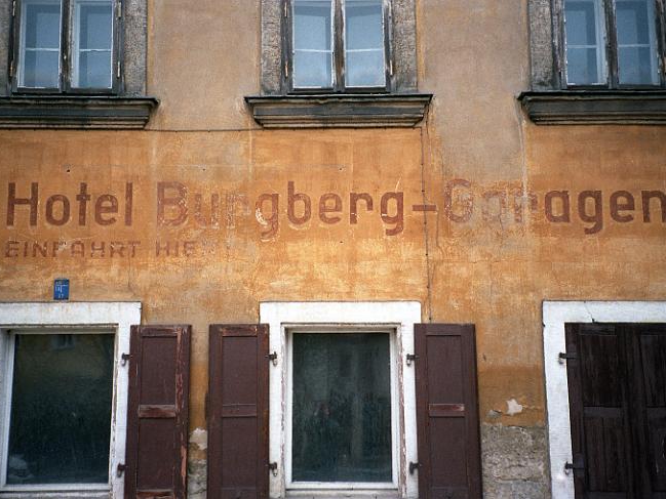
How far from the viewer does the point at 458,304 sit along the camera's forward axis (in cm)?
610

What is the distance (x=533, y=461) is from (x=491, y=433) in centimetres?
38

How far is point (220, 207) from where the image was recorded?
20.2 ft

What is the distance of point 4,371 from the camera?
19.9ft

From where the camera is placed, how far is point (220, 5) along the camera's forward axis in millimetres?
6409

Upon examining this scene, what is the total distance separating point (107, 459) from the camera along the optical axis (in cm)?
602

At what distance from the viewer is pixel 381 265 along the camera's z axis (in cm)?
613

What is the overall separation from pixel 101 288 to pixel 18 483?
1.71 metres

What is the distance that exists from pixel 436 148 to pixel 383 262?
1.07m

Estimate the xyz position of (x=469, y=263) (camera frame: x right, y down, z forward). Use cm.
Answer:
(111, 12, 615)

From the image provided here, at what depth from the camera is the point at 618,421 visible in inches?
233

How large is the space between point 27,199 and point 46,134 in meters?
0.57

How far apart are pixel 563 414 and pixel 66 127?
467 centimetres

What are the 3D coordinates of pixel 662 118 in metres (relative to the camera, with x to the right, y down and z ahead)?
(2.73, -1.09, 6.33)

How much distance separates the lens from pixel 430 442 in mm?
5869

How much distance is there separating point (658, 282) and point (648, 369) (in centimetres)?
72

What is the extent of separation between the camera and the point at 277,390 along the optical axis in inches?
234

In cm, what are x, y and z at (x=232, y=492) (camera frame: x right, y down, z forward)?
(-78, 188, 576)
